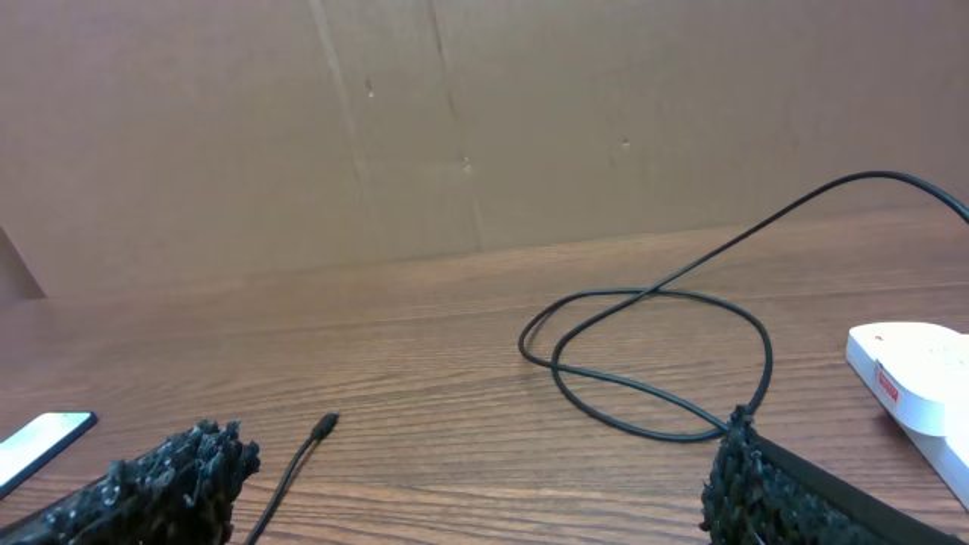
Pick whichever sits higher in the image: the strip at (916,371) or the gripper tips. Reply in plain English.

The strip at (916,371) is higher in the image.

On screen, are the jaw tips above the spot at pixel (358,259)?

No.

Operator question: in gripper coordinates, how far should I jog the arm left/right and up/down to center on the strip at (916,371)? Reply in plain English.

You'd move 0.233 m right and 0.087 m down.

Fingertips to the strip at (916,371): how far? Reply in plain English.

0.288 m in a straight line.

